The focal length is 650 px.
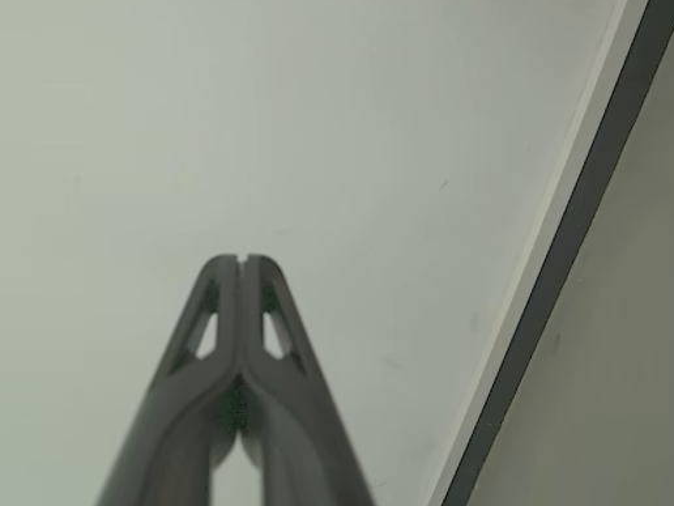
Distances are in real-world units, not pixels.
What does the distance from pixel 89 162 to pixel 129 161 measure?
0.044 metres

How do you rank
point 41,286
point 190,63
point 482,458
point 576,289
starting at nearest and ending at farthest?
point 190,63, point 41,286, point 576,289, point 482,458

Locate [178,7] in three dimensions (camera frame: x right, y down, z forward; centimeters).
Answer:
(-15.3, -23.6, 58.6)

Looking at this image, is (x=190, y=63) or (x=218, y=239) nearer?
(x=190, y=63)

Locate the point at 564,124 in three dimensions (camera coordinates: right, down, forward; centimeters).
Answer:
(24.4, -14.0, 72.5)

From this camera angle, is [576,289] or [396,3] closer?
[396,3]

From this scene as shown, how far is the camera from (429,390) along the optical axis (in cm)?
91.1

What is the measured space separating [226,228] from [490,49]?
0.340 meters

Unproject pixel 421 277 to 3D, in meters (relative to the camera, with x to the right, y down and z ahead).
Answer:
(0.098, 0.030, 0.804)

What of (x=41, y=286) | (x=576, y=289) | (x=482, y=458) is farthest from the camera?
(x=482, y=458)

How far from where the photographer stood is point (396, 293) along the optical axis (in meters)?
0.812

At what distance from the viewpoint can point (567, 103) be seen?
712 millimetres

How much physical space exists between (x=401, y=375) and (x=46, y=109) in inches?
22.32

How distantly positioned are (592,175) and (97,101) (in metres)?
0.552

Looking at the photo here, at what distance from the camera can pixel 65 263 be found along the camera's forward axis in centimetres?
71.4

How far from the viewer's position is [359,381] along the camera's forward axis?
88.0 cm

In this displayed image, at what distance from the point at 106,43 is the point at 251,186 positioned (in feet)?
0.699

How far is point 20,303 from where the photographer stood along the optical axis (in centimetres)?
73.4

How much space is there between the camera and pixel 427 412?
93.4 centimetres

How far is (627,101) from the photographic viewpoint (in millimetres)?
714

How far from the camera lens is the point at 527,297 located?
32.97 inches

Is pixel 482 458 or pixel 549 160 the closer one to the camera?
pixel 549 160

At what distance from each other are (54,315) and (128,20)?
14.85 inches
